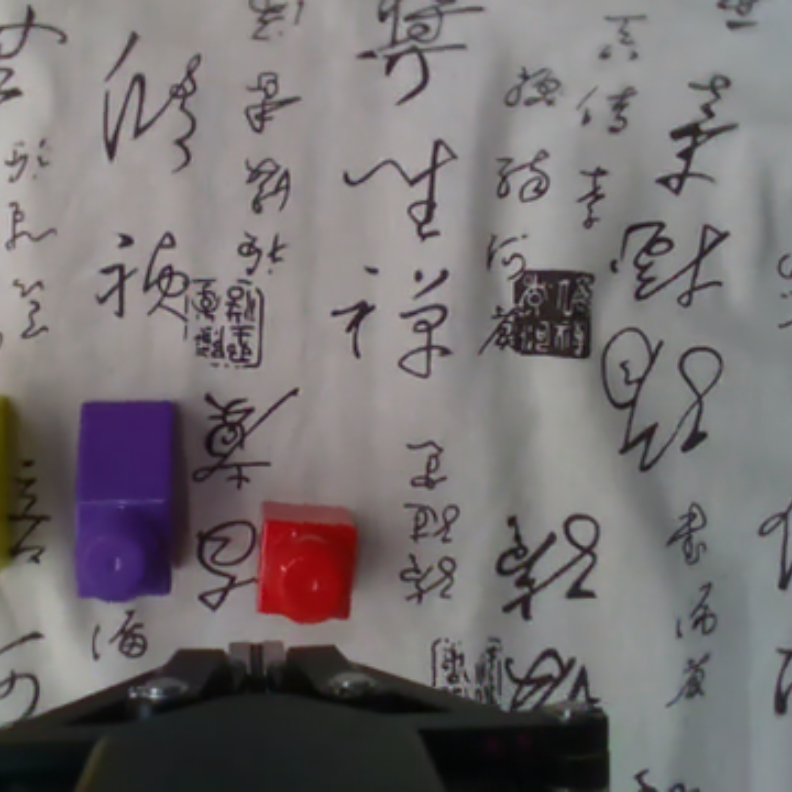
* **true width of the purple blok located at [124, 540]:** 3.0 centimeters
* **the purple blok located at [124, 540] distance to camera:** 30.0 centimeters
